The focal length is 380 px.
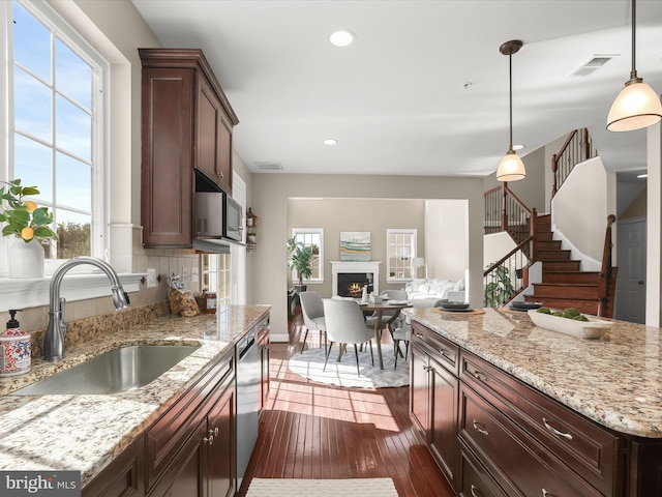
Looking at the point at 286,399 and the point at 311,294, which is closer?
the point at 286,399

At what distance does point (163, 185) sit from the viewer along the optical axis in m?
2.24

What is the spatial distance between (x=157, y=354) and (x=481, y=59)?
276cm

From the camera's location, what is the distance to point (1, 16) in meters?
1.35

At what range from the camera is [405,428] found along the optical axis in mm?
2877

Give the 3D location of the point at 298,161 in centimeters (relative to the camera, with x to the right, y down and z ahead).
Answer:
(-46, -124, 535)

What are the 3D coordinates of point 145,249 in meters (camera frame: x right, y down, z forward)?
(-1.11, 0.00, 2.25)

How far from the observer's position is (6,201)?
4.35ft

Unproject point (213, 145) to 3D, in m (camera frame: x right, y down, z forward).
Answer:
(-0.81, -0.71, 2.61)

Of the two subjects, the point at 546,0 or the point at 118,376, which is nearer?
the point at 118,376

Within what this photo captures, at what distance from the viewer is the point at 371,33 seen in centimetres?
237

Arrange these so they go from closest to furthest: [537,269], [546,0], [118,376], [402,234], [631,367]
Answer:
[631,367], [118,376], [546,0], [537,269], [402,234]

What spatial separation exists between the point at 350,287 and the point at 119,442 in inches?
373

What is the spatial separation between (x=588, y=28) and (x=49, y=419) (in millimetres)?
3142

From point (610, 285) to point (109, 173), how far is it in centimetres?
574

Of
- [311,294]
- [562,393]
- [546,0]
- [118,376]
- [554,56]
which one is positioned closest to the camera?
[562,393]

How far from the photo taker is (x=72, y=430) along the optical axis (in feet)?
2.61

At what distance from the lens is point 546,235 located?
707 centimetres

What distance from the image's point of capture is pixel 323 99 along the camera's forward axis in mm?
3342

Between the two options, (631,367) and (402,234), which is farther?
(402,234)

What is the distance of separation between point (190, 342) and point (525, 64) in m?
2.87

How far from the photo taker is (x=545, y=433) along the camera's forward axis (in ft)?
3.89

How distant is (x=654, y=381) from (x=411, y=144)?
12.6 feet
